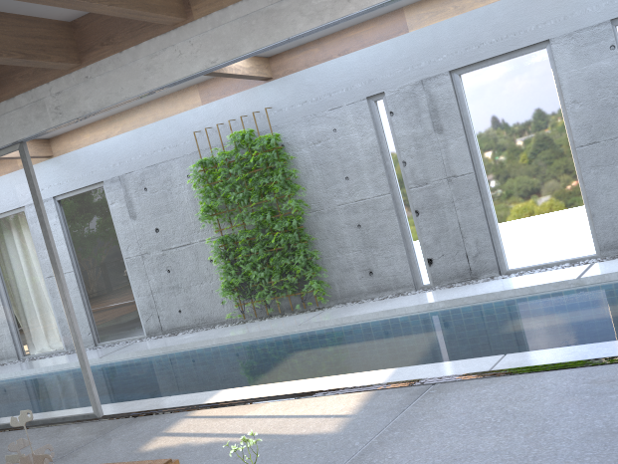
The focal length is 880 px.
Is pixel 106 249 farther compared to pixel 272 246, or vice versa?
pixel 106 249

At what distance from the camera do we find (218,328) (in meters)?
12.4

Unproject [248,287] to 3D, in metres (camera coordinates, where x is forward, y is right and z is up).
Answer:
(12.10, -0.84, -0.76)

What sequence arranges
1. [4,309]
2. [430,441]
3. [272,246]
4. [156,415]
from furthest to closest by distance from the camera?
[272,246], [4,309], [156,415], [430,441]

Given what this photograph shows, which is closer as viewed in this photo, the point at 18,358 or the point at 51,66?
the point at 51,66

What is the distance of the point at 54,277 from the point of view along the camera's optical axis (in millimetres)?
8335

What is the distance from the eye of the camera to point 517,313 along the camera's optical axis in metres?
8.57

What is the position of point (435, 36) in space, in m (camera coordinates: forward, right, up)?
(10.44, 1.47, 2.27)

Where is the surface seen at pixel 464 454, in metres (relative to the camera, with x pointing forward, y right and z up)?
(4.88, 0.85, -1.23)

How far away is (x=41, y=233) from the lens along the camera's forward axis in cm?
831

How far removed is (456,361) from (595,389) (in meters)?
1.69

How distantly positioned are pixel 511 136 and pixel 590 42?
1.33 metres

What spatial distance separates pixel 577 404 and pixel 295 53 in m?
7.26

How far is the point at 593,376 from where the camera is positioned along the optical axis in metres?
5.71

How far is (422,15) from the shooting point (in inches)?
416

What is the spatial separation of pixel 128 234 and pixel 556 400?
29.2 ft

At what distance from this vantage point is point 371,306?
1080cm

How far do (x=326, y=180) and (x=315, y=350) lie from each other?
114 inches

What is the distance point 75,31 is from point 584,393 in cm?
499

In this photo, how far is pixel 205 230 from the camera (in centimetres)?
1249

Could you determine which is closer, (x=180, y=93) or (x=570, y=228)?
(x=570, y=228)

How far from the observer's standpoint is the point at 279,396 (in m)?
7.33

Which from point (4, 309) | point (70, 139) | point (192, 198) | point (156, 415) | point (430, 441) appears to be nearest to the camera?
point (430, 441)
